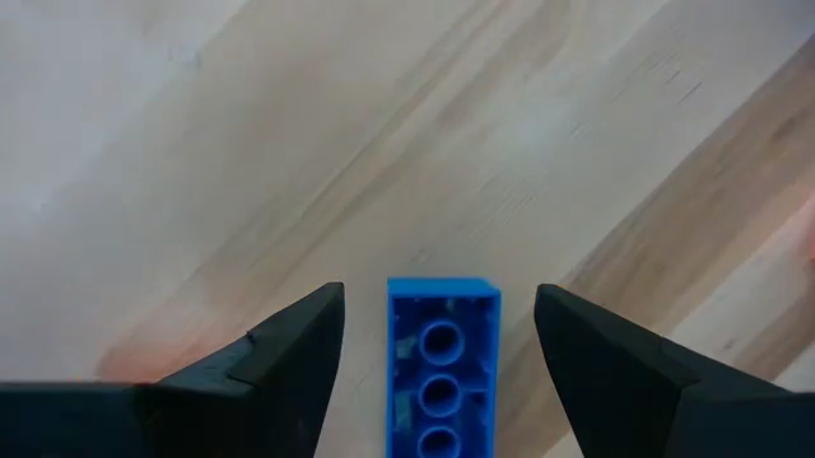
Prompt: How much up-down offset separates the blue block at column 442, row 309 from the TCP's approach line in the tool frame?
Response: 0.2 in down

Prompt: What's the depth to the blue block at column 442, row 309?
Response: 4.6 in

